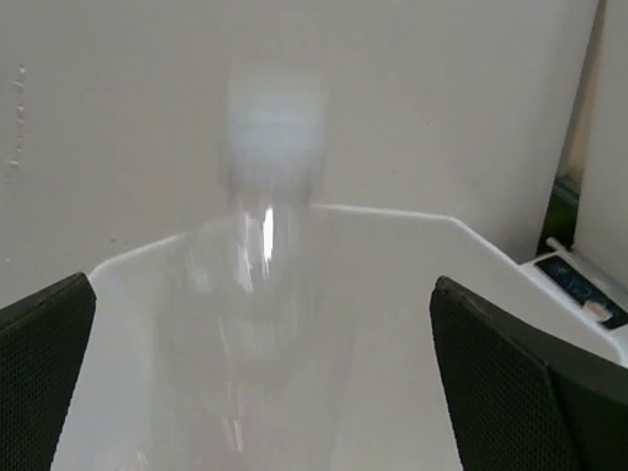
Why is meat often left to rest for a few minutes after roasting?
Resting helps the meat keep more of its juices when it is cut.

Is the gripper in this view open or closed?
Open

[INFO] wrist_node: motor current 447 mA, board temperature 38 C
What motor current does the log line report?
447 mA

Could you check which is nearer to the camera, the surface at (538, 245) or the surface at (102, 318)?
the surface at (102, 318)

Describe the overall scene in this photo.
A blurry, see-through bottle-like object with a whitish top stands in front of a pale background. Dark textured pieces reach in from the lower left and lower right, and a light-coloured item with a dark panel sits near the right edge.

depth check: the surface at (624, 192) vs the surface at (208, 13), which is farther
the surface at (624, 192)

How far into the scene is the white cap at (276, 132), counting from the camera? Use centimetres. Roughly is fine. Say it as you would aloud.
forty-eight centimetres

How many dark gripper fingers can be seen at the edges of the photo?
Two fingers

